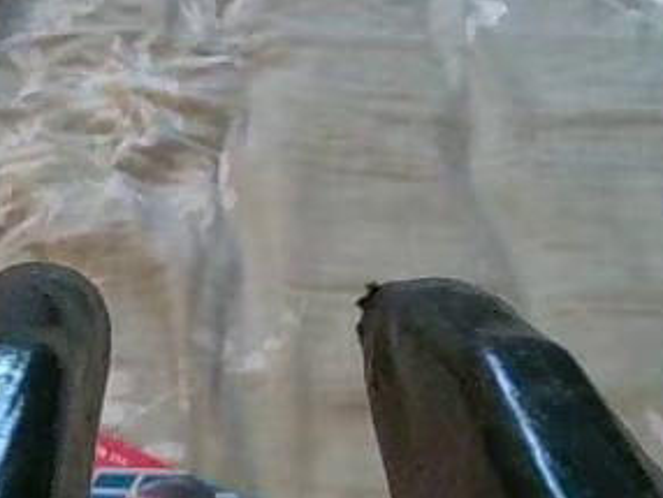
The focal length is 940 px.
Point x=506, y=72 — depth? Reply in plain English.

That's 0.599 m.

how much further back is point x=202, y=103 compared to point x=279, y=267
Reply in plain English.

That's about 0.089 m.

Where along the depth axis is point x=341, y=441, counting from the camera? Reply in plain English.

Point x=341, y=441 sits about 0.406 m away.

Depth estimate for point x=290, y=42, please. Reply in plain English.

Estimated at 0.611 m.

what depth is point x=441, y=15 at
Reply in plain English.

That's 0.638 m.

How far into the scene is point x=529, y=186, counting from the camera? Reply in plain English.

Roughly 0.530 m.

